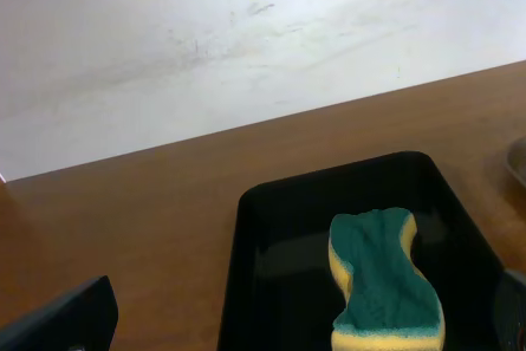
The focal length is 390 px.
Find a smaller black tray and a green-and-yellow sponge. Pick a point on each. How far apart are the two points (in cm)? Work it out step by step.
Smaller black tray: at (284, 299), depth ≈ 31.1 cm
Green-and-yellow sponge: at (389, 327), depth ≈ 23.0 cm
Offset in the image plane ≈ 6.9 cm
Depth offset = 31.1 - 23.0 = 8.1 cm
Total distance = sqrt(offset in the image plane^2 + depth offset^2) = sqrt(6.9^2 + 8.1^2) = 10.6 cm
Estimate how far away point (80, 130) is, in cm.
62.8
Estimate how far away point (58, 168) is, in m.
0.661
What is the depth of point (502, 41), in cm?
58.9
